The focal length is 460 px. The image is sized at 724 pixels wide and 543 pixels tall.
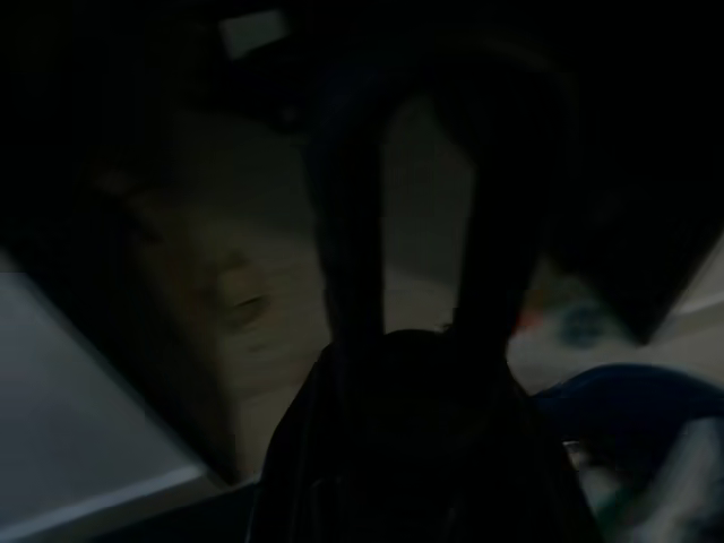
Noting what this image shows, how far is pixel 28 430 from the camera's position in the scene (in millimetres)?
488

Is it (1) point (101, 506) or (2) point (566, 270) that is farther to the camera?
(2) point (566, 270)

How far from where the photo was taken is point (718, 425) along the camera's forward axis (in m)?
0.470

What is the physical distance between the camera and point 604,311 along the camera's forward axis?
2.824ft

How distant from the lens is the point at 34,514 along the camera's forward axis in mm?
606

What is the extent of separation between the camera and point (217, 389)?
30.89 inches

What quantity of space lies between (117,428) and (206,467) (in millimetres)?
171

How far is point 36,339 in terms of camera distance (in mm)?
407

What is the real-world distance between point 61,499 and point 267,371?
346 mm

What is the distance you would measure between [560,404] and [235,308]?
63.2 centimetres

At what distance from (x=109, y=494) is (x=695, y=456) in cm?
70.8

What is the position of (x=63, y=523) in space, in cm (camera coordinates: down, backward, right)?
(35.0, -62.9, -40.6)

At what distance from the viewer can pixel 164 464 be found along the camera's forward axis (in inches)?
24.59

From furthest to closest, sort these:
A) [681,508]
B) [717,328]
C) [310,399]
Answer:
1. [717,328]
2. [681,508]
3. [310,399]

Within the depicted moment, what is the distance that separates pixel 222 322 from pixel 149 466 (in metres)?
0.343

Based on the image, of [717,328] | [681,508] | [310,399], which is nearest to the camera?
[310,399]

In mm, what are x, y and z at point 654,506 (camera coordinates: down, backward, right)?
(226, -433, 279)

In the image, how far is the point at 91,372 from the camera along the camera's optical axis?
1.498 feet

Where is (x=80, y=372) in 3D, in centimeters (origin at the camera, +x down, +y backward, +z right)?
(10.4, -45.2, -27.6)

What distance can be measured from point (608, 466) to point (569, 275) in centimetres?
49.5

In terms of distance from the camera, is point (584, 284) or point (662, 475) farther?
point (584, 284)

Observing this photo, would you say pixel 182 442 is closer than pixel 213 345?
Yes

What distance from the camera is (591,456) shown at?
508 mm
